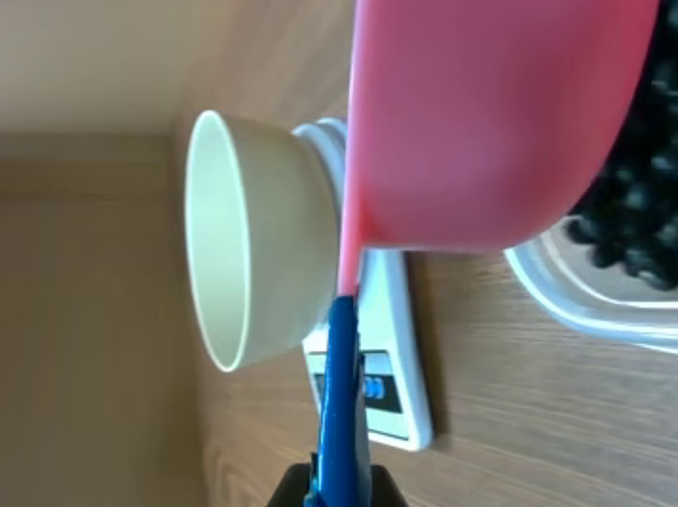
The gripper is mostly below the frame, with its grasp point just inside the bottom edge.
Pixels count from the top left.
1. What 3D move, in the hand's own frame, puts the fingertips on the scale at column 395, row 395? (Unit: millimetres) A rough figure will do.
right by 31 mm / down by 149 mm / forward by 229 mm
